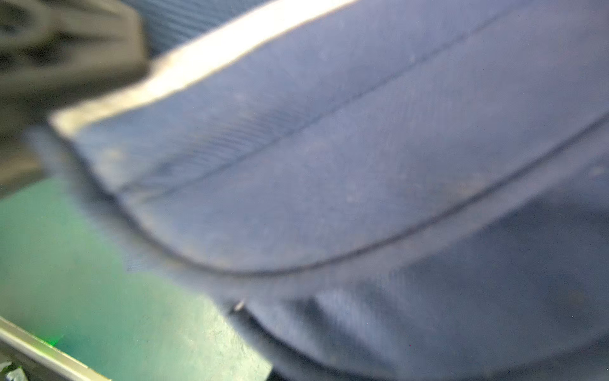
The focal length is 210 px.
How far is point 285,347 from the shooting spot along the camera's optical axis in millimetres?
66

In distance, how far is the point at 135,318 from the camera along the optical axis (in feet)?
0.77

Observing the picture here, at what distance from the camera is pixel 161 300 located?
23.0cm

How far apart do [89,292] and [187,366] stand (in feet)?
0.48

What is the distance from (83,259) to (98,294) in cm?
4.4

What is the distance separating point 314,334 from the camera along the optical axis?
6.7cm

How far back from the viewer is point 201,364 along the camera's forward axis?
8.47 inches

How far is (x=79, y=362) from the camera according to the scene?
0.788 feet

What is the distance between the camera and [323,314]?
0.07 m

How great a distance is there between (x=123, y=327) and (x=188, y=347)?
0.08m

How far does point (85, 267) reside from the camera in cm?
25.1

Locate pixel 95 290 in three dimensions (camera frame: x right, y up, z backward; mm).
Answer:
(-252, -114, -246)

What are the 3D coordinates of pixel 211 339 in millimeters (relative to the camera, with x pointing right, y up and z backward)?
(-104, -147, -216)

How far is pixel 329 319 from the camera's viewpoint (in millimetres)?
69

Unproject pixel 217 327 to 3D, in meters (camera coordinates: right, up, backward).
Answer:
(-0.097, -0.136, -0.216)
